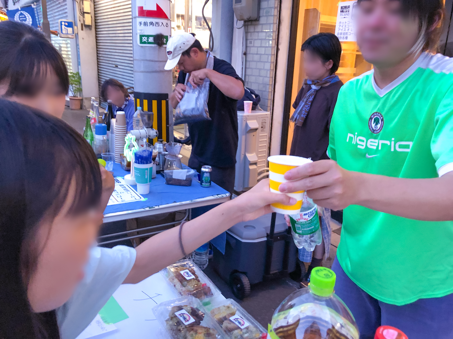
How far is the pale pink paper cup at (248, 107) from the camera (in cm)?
504.3
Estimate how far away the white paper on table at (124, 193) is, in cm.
252.0
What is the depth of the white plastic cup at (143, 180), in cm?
251.4
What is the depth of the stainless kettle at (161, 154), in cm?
307.6
